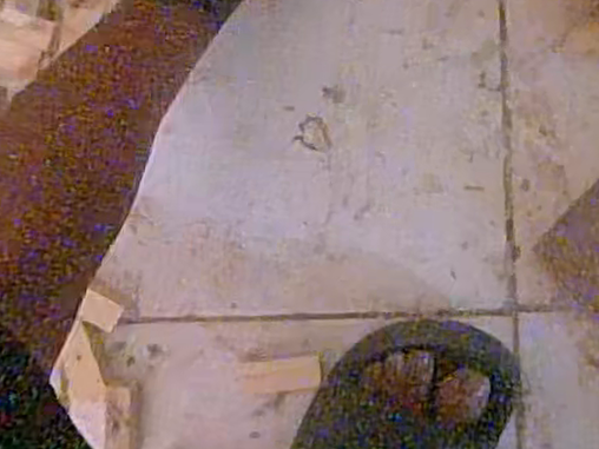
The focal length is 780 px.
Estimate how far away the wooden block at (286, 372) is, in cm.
52.3
